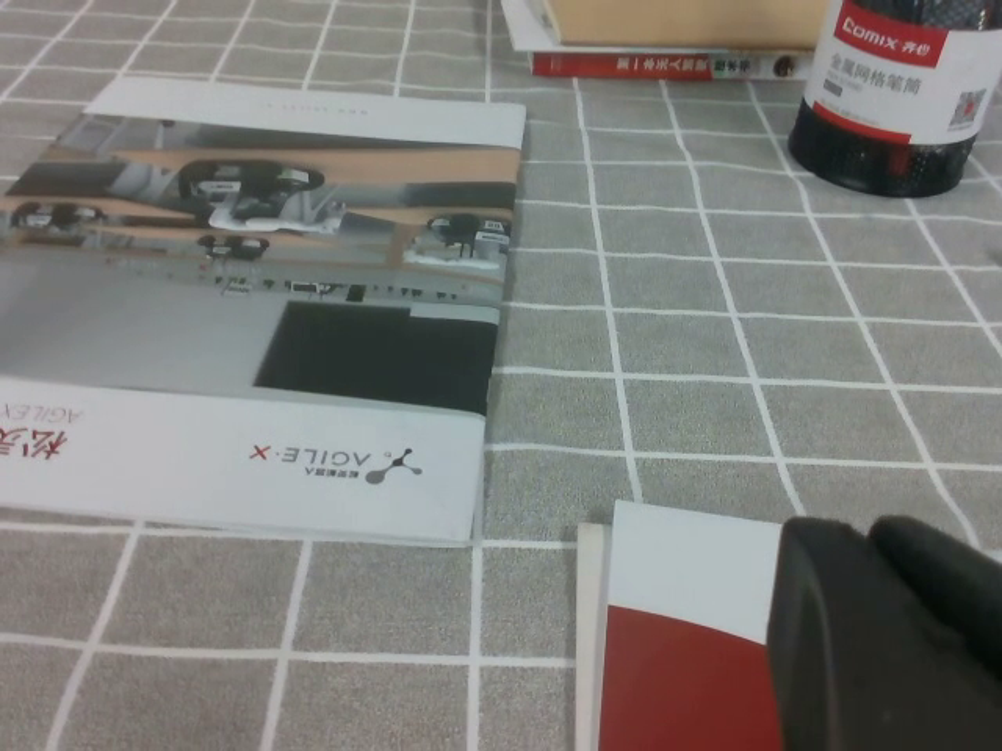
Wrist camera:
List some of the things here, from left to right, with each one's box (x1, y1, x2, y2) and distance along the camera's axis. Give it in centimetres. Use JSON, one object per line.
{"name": "brochure", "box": [0, 78, 524, 544], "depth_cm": 35.1}
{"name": "red and white book", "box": [501, 0, 813, 81], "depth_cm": 52.7}
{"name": "red book", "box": [531, 50, 811, 81], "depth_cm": 51.9}
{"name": "red and white book", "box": [576, 502, 781, 751], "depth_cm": 25.4}

